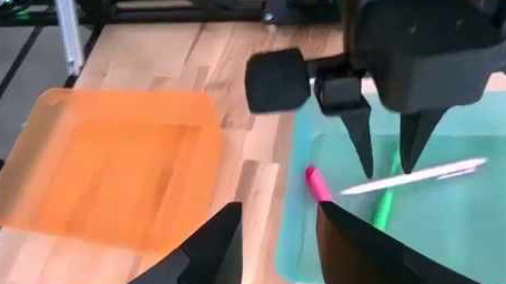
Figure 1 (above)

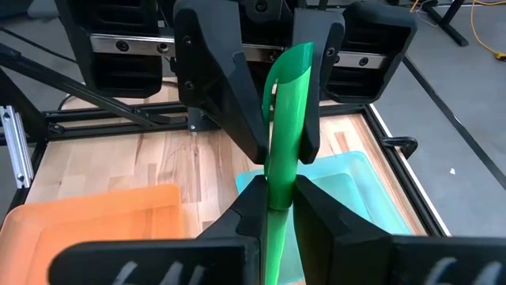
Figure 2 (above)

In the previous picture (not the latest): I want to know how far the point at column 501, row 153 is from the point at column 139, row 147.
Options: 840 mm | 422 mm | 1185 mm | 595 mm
422 mm
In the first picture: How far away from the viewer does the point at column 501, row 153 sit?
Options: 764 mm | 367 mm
367 mm
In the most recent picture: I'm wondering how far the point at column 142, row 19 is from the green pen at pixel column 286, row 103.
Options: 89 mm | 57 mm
89 mm
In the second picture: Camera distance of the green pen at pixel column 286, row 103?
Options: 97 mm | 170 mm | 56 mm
97 mm
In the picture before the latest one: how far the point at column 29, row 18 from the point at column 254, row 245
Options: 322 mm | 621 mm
621 mm
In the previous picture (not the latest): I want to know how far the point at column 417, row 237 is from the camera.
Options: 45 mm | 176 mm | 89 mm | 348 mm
348 mm
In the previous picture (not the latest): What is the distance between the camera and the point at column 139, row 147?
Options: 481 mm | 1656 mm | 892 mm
481 mm
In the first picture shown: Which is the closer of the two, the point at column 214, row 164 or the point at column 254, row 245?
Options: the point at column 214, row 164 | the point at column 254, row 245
the point at column 254, row 245
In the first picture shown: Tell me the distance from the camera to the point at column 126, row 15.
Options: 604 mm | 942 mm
604 mm
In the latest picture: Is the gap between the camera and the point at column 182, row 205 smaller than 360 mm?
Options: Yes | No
No
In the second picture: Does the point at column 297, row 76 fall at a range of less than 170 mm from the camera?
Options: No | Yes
Yes
